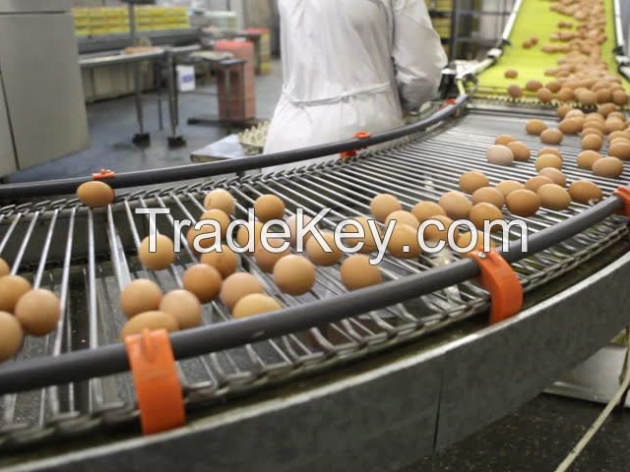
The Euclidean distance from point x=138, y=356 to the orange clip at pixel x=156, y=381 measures 0.027 meters.
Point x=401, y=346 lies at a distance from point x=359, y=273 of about 0.139 meters.
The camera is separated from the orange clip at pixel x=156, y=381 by 0.689 meters.
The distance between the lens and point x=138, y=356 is 0.689 meters.
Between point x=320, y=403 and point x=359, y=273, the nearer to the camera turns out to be point x=320, y=403.
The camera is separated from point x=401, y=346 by 0.851 meters.
